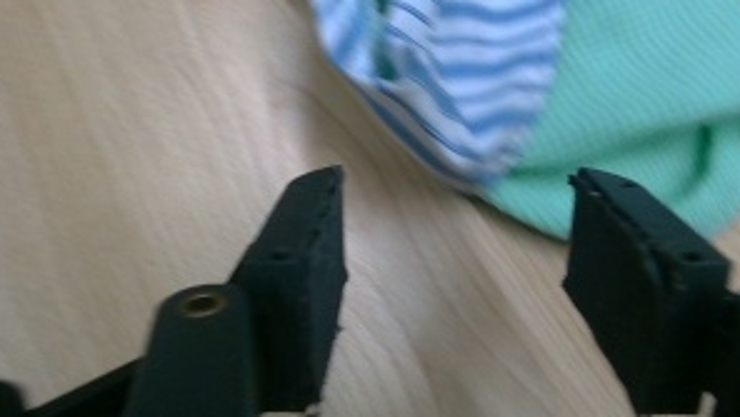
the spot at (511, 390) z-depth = 12 cm
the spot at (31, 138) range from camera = 13 cm
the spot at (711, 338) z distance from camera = 7 cm
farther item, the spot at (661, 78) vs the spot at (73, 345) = the spot at (661, 78)
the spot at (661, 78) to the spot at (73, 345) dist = 15 cm
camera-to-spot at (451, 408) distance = 12 cm
